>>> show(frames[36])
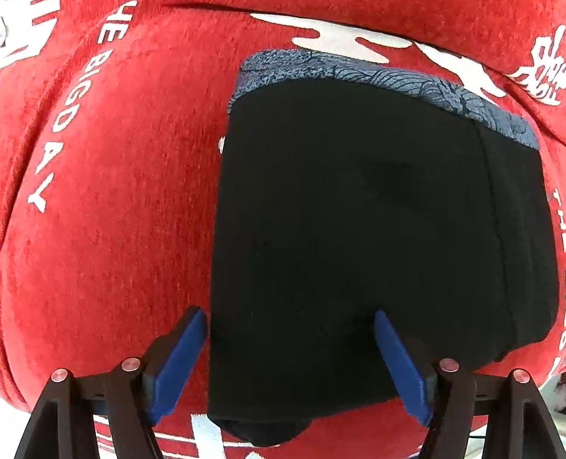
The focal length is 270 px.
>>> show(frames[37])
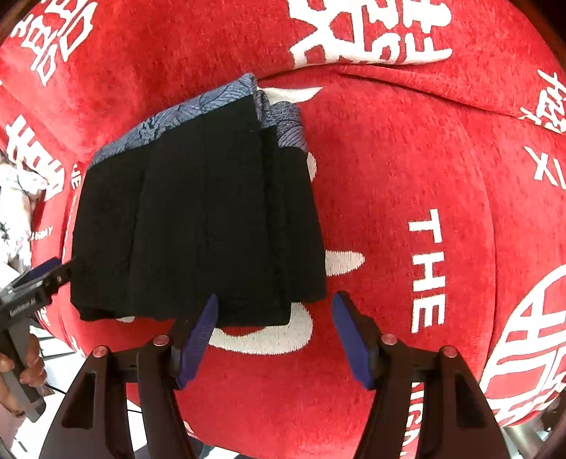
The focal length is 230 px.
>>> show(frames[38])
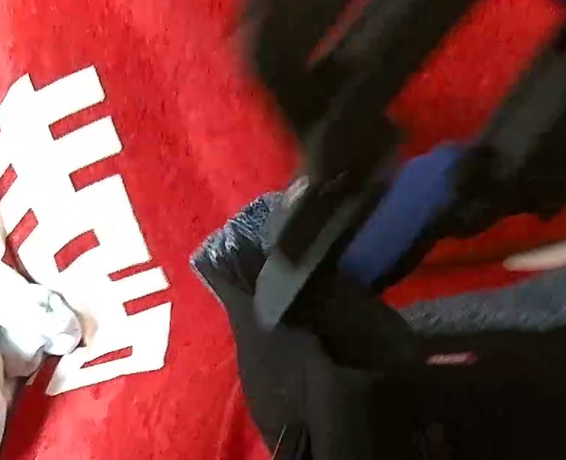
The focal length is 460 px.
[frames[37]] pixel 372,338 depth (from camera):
7.8 cm
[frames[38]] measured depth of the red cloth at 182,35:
33.4 cm
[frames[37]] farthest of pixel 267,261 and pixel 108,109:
pixel 108,109
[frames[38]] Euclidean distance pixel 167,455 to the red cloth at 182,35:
31.9 cm
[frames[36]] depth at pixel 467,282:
12.4 cm
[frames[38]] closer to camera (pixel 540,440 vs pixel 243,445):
pixel 540,440
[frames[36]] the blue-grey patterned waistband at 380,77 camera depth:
13.2 cm
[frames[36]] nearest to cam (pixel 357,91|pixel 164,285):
pixel 357,91
